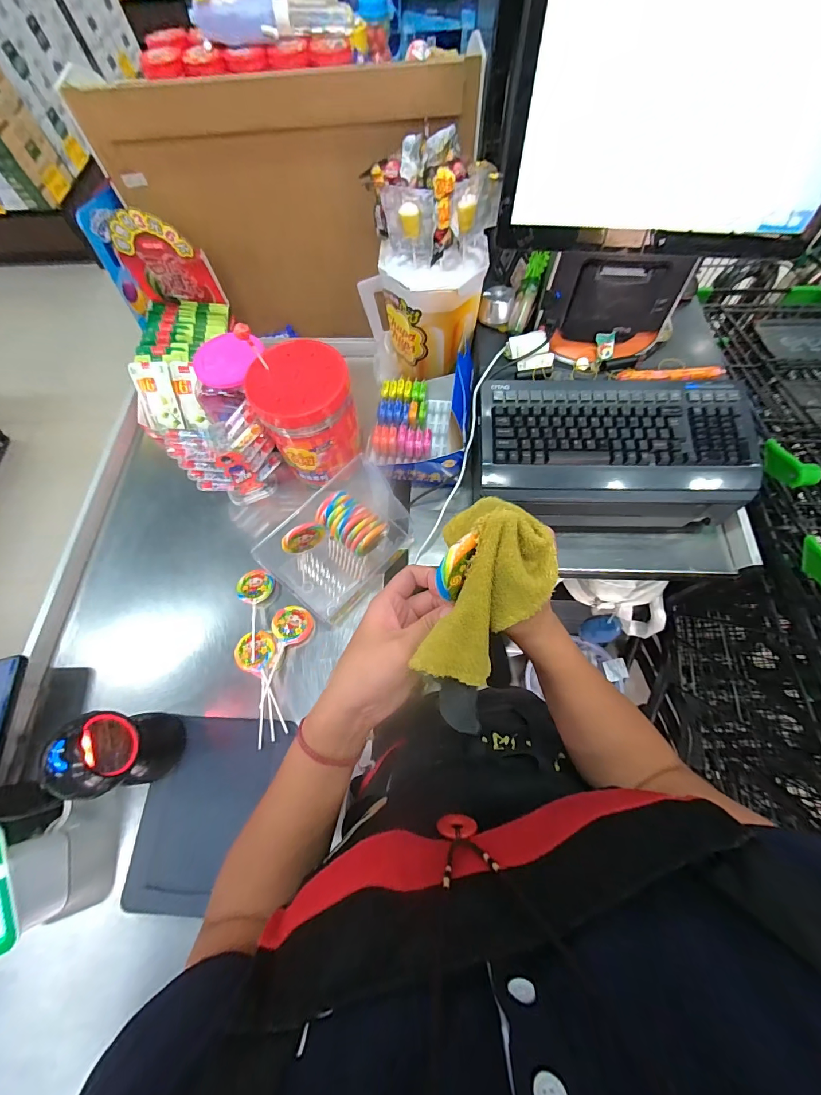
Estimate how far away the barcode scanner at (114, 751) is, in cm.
50.6
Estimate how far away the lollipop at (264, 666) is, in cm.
58.5
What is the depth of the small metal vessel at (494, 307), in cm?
69.0
